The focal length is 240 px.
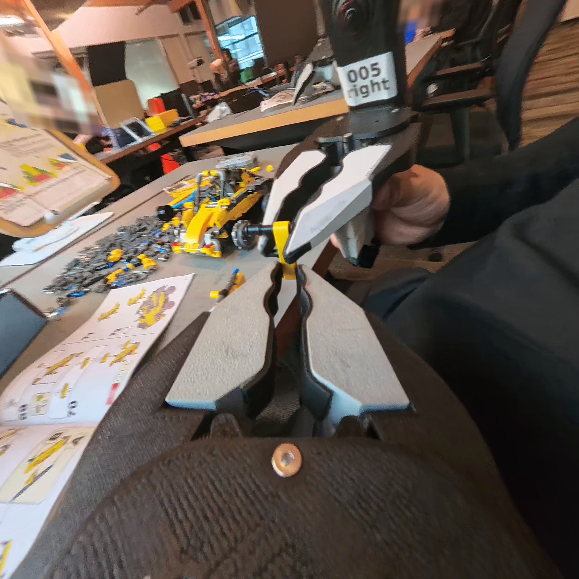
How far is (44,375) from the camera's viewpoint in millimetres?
227

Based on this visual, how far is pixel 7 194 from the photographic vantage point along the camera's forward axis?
0.45m

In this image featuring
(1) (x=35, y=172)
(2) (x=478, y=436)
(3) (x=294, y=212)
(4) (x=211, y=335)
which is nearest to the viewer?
(2) (x=478, y=436)

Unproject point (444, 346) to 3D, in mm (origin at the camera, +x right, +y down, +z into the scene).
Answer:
(83, 30, 131)

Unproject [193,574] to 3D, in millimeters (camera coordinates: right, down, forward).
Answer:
(-14, 43, 37)

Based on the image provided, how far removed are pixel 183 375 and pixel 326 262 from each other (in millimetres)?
256

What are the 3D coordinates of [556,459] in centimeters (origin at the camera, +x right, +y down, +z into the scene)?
(8.5, 5.3, 7.7)

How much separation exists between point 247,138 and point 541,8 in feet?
3.14

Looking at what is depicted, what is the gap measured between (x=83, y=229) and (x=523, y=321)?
811mm

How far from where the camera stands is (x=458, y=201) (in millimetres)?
240

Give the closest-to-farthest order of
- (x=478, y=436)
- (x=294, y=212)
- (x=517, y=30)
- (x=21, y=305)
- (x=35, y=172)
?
1. (x=478, y=436)
2. (x=294, y=212)
3. (x=21, y=305)
4. (x=35, y=172)
5. (x=517, y=30)

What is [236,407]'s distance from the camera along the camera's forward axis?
0.219 feet

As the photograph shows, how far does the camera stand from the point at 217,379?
7.0 centimetres

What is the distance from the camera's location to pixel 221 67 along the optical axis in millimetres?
4025

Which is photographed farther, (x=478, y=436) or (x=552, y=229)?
(x=552, y=229)

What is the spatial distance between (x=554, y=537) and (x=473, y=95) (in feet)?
3.56

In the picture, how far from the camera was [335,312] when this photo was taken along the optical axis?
0.10m

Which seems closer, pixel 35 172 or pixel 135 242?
pixel 135 242

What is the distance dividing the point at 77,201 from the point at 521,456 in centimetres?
73.9

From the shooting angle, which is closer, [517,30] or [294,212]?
[294,212]

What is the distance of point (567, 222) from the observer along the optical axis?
11.8 centimetres

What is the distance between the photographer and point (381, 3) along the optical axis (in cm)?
13.9

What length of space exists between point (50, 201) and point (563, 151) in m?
0.78
